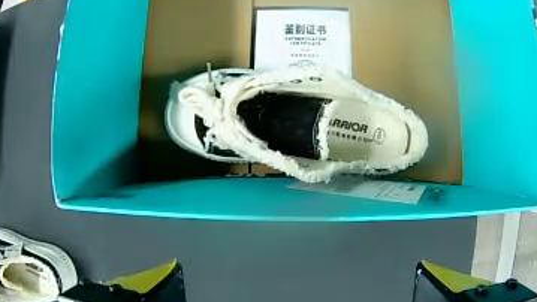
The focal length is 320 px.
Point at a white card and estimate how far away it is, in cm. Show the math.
Location: (289, 35)
Endpoints: (254, 39), (350, 41)
Apparent size = √((350 − 254)² + (41 − 39)²) = 96 px
Actual size ≈ 11.1 cm
Distance from the camera = focal length × actual size / apparent size = 320 × 11.1 / 96 = 37.0 cm
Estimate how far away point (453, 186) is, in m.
0.323
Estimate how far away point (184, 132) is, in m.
0.290
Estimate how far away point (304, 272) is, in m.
0.350
